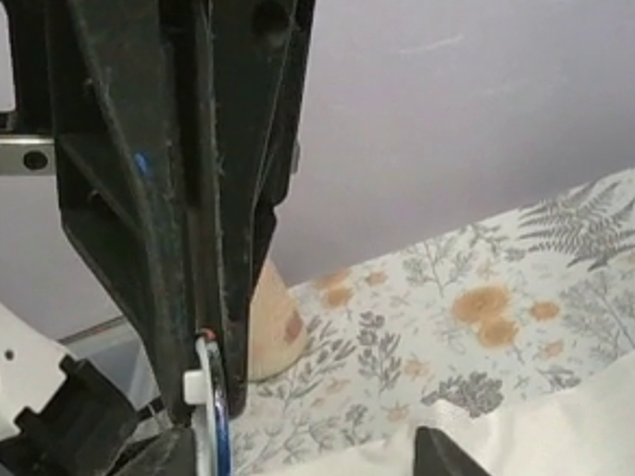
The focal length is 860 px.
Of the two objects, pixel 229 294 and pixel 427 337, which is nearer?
pixel 229 294

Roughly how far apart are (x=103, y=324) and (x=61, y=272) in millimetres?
72

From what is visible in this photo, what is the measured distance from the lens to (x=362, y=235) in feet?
2.77

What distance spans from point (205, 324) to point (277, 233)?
0.68 m

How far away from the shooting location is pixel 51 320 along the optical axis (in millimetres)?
901

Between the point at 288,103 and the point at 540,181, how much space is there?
65.6 centimetres

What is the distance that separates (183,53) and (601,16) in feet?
2.06

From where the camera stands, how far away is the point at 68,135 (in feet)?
0.68

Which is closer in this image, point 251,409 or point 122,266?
point 122,266

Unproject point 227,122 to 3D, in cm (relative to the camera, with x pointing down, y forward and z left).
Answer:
(-2.3, 17.8, 1.8)

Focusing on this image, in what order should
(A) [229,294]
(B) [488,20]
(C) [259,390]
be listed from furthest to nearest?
(B) [488,20], (C) [259,390], (A) [229,294]

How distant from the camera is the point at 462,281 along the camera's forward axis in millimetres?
703

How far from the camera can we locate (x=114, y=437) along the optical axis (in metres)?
0.55

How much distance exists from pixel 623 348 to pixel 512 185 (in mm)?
278

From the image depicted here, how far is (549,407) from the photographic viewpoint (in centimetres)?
54.8

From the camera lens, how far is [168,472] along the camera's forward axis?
4.64 inches

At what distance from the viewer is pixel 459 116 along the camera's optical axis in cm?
78.1

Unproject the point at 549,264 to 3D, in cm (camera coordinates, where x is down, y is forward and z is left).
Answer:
(2.1, 67.5, -18.2)

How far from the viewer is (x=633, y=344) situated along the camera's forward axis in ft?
1.86

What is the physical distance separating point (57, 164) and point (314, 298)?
22.34 inches

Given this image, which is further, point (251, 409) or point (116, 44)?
point (251, 409)

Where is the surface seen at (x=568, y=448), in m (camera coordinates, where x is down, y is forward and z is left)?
(0.129, 0.513, -0.154)

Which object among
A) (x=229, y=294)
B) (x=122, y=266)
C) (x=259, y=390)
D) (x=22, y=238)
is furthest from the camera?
(x=22, y=238)
